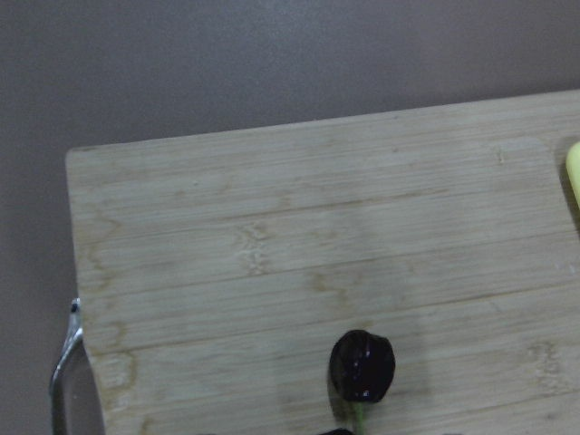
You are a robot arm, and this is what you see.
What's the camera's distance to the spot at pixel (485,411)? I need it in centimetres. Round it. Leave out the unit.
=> 17
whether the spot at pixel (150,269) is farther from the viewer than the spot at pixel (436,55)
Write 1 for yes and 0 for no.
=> 0
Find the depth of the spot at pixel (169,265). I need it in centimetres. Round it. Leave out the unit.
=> 17
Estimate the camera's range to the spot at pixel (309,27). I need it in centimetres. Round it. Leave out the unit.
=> 21
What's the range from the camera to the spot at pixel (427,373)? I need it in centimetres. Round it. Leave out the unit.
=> 17
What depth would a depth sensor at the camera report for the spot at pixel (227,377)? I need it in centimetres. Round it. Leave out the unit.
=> 17
